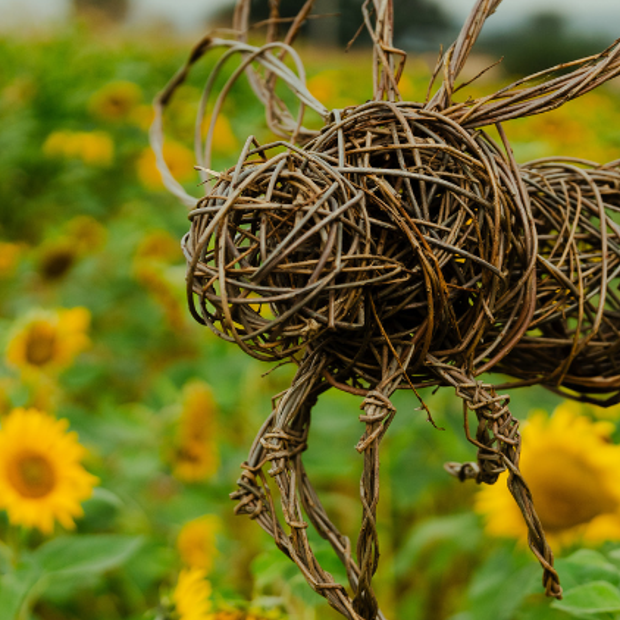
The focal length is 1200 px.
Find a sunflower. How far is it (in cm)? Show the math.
Location: (561, 476)
Edges: (489, 532), (611, 431)
Apparent span = sqrt((611 - 489)**2 + (532 - 431)**2) = 158 px
Real span ~ 22.6 cm
Depth = focal length * real span / apparent span = 1200 * 22.6 / 158 = 171.6 cm
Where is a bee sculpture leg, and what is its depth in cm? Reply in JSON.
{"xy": [304, 498], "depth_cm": 101.8}
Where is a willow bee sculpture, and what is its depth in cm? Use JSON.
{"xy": [440, 231], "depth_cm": 101.2}
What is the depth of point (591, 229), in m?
1.130
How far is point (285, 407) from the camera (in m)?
1.005
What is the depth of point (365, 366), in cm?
102.6
